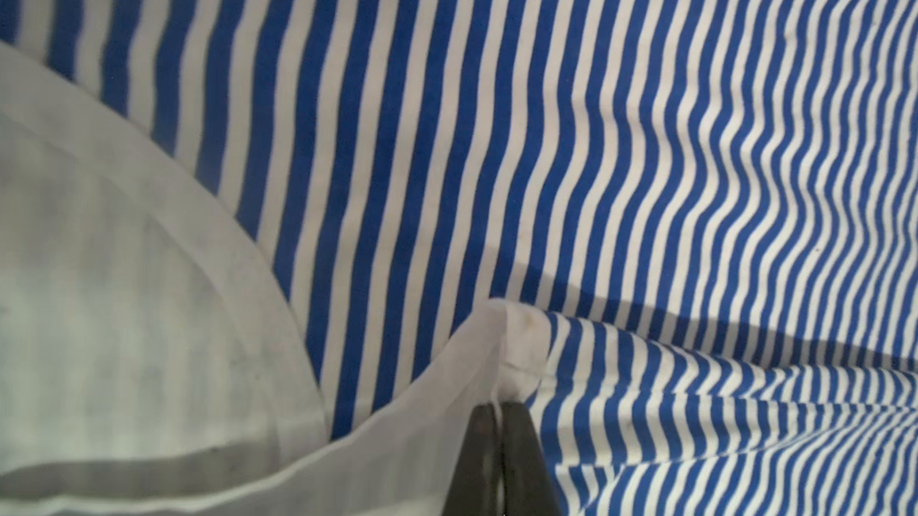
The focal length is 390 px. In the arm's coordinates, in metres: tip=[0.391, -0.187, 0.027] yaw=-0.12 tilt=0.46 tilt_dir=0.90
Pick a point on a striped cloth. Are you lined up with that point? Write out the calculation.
Striped cloth: at (694, 104)
Going straight down, the gripper lands at: (490, 399)
Gap right in the picture ≈ 0.069 m
Gap up in the picture ≈ 0.079 m
Picture right, in the arm's axes = (cos(yaw), sin(yaw)) = (cos(-0.12), sin(-0.12)) = (0.993, -0.120)
Picture up, in the arm's axes = (-sin(yaw), cos(yaw)) = (0.120, 0.993)
Move = gap right × picture right + gap up × picture up = 0.069 × (0.993, -0.120) + 0.079 × (0.120, 0.993) = (0.078, 0.070) m
Goal = tip + move = (0.391, -0.187) + (0.078, 0.070) = (0.469, -0.117) m
Distance to move = √(0.078² + 0.070²) = 0.105 m
Lined up (within 0.02 m)? 0.105 ≥ 0.02, so no
